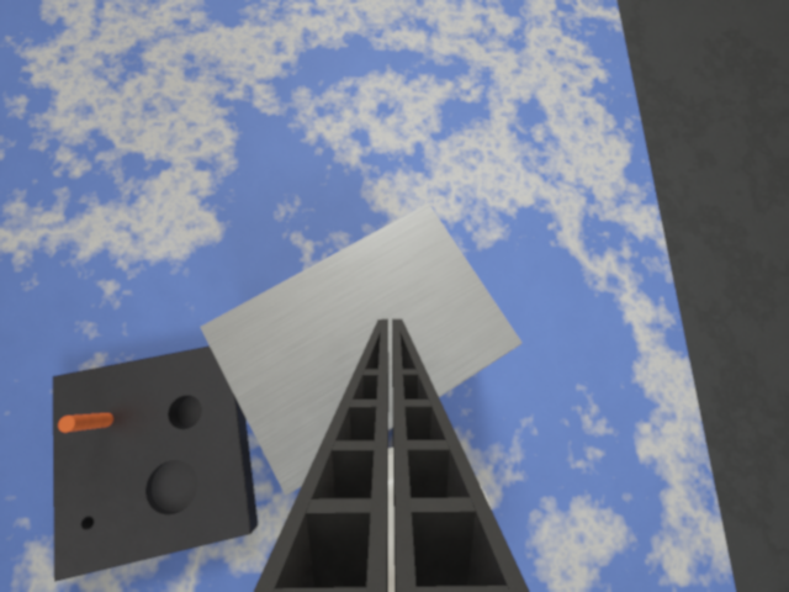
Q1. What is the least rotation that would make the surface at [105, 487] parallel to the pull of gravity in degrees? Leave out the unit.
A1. 90

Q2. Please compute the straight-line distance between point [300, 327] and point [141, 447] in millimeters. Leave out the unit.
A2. 115

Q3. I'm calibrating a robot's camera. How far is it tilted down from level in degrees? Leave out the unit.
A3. 76

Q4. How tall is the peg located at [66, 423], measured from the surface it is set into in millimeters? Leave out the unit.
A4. 26

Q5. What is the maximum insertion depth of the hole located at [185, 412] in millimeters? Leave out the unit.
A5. 11

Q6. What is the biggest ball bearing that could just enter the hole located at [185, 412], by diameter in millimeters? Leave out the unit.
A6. 17

